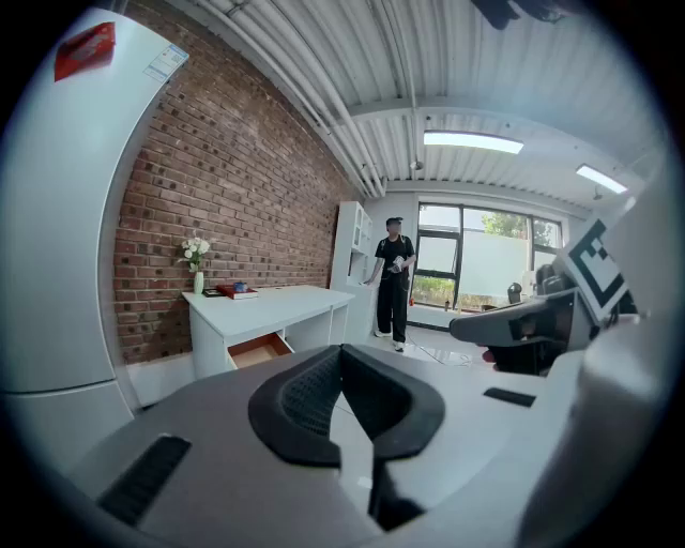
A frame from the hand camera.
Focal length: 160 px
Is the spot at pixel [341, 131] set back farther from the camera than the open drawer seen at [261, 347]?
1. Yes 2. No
1
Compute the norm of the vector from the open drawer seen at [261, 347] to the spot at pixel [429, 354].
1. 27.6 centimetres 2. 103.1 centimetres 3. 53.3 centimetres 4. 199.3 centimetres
4
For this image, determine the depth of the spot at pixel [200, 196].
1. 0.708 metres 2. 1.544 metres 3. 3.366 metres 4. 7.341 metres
1
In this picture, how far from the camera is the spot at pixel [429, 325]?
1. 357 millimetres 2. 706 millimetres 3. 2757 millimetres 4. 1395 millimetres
3
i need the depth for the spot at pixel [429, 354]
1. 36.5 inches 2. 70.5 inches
2
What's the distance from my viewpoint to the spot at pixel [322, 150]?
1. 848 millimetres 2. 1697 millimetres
2
